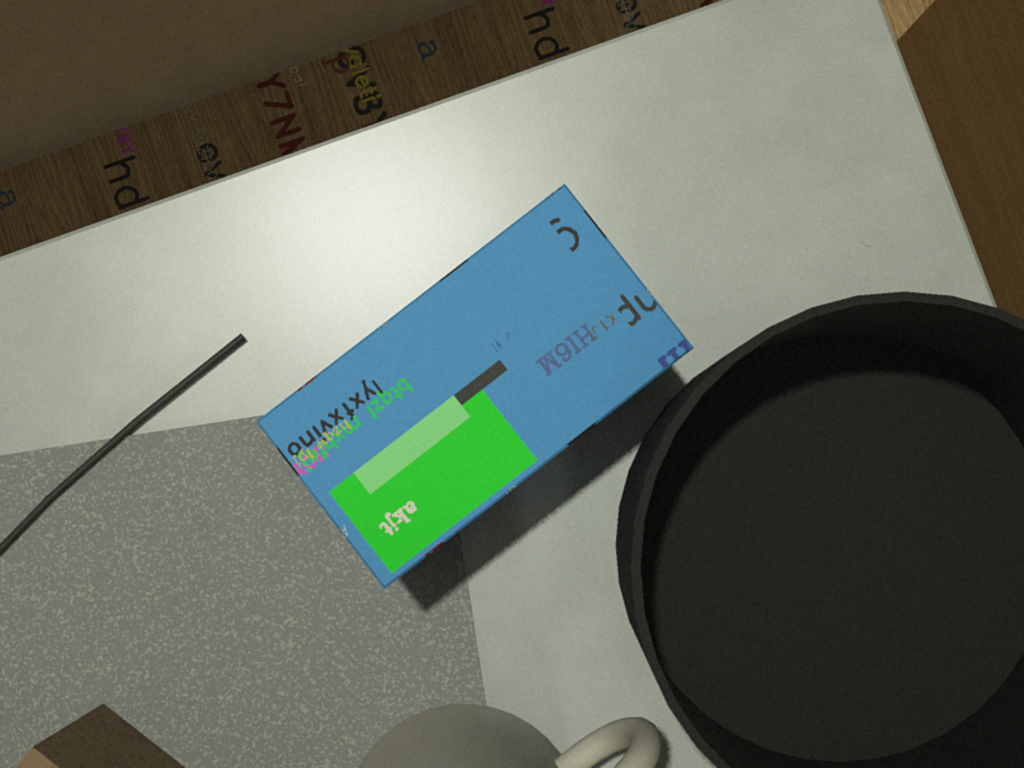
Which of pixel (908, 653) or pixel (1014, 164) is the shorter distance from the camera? pixel (908, 653)
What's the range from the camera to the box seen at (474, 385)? 17.3 in
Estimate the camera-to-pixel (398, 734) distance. 18.9 in
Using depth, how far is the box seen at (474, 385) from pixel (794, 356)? 5.5 in
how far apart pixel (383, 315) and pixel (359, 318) 0.4 in
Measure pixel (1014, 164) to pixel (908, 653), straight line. 11.6 in
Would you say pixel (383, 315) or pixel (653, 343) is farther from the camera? pixel (383, 315)
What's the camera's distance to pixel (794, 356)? 20.1 in
